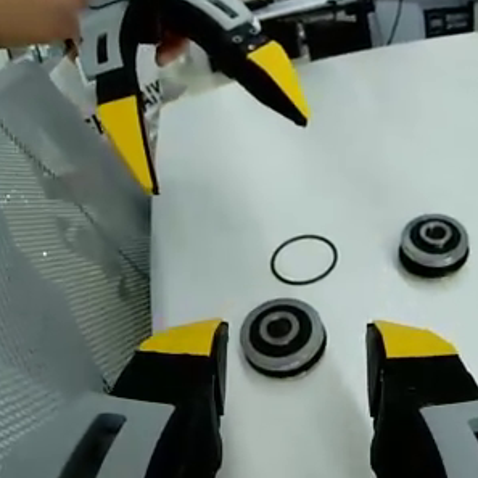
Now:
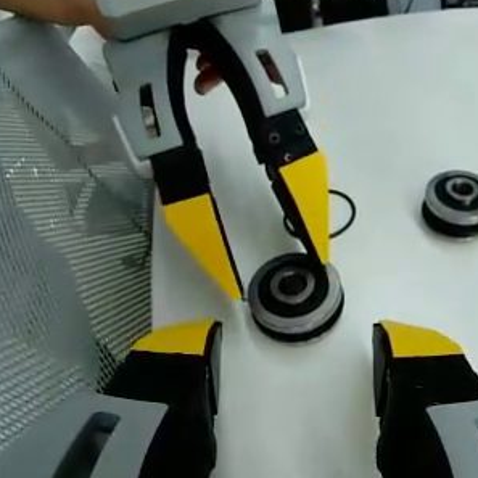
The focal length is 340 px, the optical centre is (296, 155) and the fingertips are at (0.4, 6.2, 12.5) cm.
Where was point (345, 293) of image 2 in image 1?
[327, 332]
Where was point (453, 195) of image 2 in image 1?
[426, 240]
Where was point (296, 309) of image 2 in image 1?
[284, 349]
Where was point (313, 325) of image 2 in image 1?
[300, 362]
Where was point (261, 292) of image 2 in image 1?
[252, 335]
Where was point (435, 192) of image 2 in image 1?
[410, 237]
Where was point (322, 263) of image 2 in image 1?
[305, 306]
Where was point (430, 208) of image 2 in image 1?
[406, 253]
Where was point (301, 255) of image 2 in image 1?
[287, 300]
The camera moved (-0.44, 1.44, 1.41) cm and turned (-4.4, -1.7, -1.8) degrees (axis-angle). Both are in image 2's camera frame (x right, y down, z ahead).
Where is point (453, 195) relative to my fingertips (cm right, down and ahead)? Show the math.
Match in image 1: (426, 240)
Lens distortion: too large to triangulate
Depth: about 16.7 cm
Right of the camera: about 8.3 cm
Down from the camera: about 2.1 cm
Offset = (right, down, depth) - fingertips = (8.3, 2.1, 16.7) - (0.4, 6.2, 12.5) = (7.9, -4.1, 4.2) cm
Would closing now pinch that exact spot? no
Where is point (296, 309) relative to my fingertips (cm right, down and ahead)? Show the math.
Match in image 1: (284, 349)
Lens distortion: too large to triangulate
Depth: about 13.1 cm
Right of the camera: about 0.0 cm
Down from the camera: about 6.4 cm
Offset = (right, down, depth) - fingertips = (0.0, 6.4, 13.1) - (0.4, 6.2, 12.5) = (-0.4, 0.2, 0.6) cm
Would closing now pinch that exact spot? maybe
